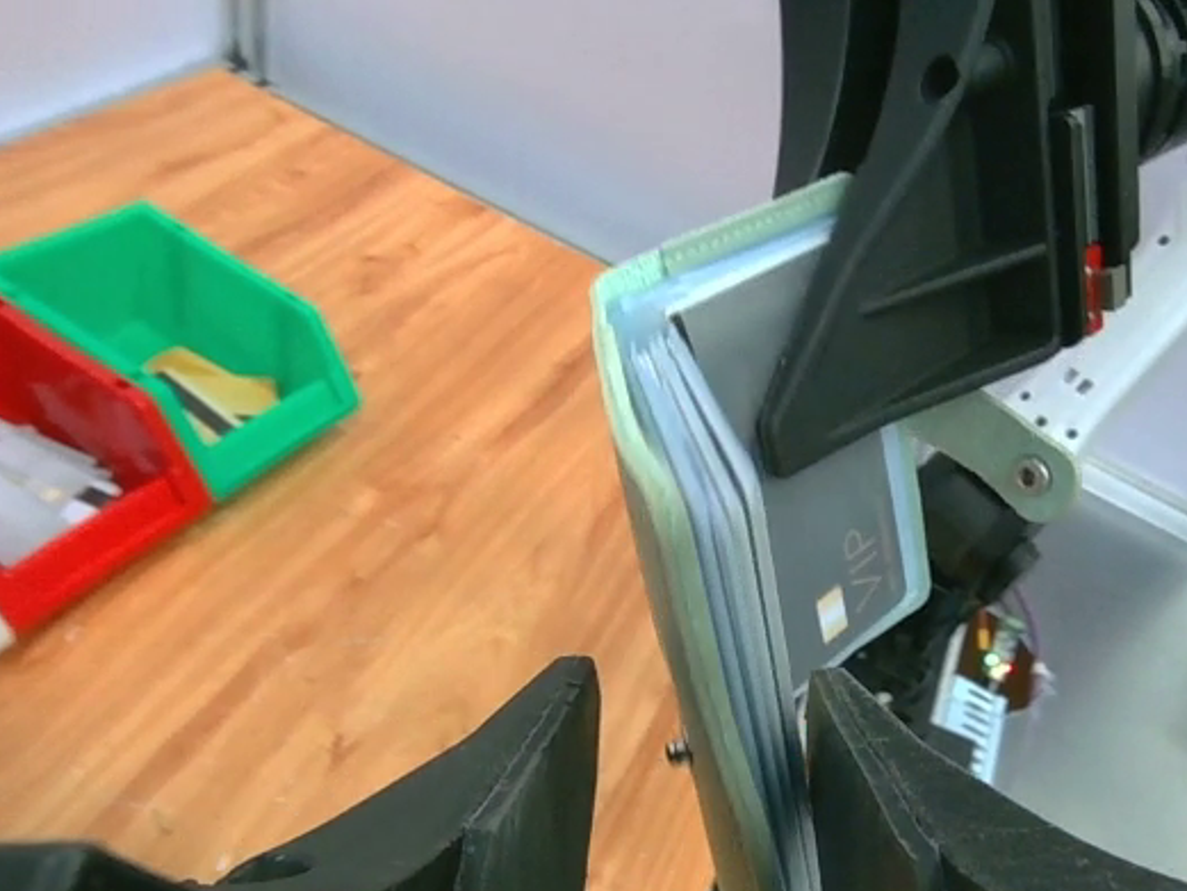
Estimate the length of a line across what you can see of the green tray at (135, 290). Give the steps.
Actual size ≈ 18.5 cm
Edges: (74, 229), (306, 441)
Size in the image = √((306 − 74)² + (441 − 229)²) = 314 px
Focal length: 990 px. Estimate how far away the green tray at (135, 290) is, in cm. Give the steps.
Depth = focal length × actual size / size in the image = 990 × 18.5 / 314 = 58.3 cm
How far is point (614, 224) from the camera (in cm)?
92.9
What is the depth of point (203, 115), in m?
0.831
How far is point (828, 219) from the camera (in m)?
0.196
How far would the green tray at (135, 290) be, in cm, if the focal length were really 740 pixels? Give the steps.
Depth = focal length × actual size / size in the image = 740 × 18.5 / 314 = 43.6 cm
